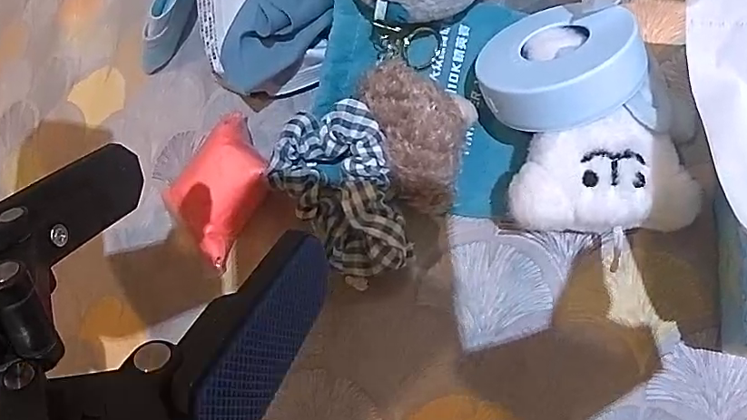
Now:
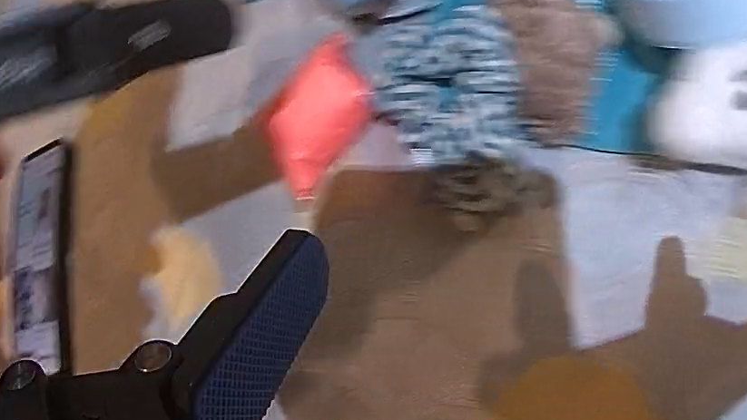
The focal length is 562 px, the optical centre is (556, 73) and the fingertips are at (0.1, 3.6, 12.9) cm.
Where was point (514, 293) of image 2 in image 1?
[405, 344]
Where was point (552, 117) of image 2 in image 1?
[424, 194]
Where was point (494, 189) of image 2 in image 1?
[379, 257]
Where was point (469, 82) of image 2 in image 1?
[350, 166]
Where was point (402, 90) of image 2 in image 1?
[294, 172]
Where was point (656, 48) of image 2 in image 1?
[513, 130]
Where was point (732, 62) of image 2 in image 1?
[578, 143]
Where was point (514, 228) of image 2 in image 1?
[399, 288]
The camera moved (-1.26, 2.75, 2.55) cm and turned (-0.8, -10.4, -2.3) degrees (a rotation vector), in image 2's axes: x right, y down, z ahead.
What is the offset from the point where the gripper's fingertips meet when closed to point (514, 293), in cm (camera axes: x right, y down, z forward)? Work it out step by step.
Match in image 1: (405, 344)
Lens distortion: too large to triangulate
Depth ≈ 19.0 cm
Right of the camera ≈ -1.5 cm
Down from the camera ≈ 7.9 cm
Offset = (right, down, depth) - fingertips = (-1.5, 7.9, 19.0) - (0.1, 3.6, 12.9) = (-1.6, 4.3, 6.1) cm
Between the fingers? no
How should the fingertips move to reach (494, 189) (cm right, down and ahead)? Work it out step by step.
Match in image 1: (379, 257)
Lens distortion: too large to triangulate
Depth ≈ 19.3 cm
Right of the camera = (x - centre x) × depth / focal length = (494 - 556) × 19.3 / 562 = -2.1 cm
Down from the camera = (y - centre y) × depth / focal length = (189 - 73) × 19.3 / 562 = 4.0 cm
Offset = (right, down, depth) - fingertips = (-2.1, 4.0, 19.3) - (0.1, 3.6, 12.9) = (-2.2, 0.4, 6.4) cm
Between the fingers? no
